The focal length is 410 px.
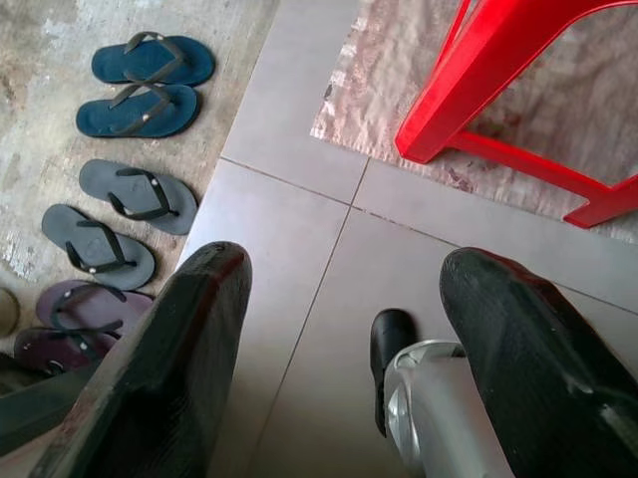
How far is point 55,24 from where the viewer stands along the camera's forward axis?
2.537 feet

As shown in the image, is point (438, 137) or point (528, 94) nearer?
point (438, 137)

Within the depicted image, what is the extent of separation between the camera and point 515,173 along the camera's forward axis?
0.647 meters

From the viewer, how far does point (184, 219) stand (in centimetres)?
72.3

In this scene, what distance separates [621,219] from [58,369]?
3.268 feet

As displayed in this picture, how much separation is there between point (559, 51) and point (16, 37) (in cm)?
98.7

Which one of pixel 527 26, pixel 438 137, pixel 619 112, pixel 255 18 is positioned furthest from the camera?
pixel 255 18

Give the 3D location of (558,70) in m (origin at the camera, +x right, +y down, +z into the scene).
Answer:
(0.378, -0.274, 0.647)

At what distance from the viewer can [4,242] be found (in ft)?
2.524

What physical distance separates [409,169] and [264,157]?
23.9cm

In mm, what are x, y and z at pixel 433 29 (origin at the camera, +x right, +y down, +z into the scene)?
(180, -348, 662)

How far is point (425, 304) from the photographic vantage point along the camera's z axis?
0.656 meters

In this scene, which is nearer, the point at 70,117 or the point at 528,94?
the point at 528,94

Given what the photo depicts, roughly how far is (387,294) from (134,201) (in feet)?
1.550

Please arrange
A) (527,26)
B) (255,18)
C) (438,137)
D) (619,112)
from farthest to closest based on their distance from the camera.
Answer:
(255,18), (619,112), (438,137), (527,26)

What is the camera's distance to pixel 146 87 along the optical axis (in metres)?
0.728

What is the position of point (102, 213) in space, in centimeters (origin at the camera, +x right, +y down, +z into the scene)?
(-41.0, -5.0, 74.8)

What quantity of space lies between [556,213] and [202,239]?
575 mm

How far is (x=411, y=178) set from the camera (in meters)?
0.660

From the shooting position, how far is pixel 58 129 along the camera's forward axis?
2.513ft

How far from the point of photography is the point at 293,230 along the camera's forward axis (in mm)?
673

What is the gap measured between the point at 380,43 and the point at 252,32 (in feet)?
0.796

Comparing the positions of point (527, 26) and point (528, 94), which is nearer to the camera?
point (527, 26)
